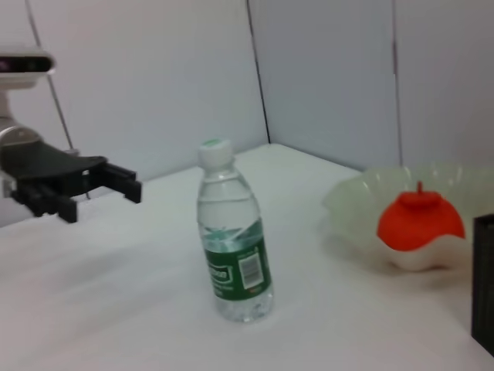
camera to the bottle distance pls
A rough figure will do. Roughly 17 inches.
Quick check: the bottle wider than 1.3 inches? (Y/N) Y.
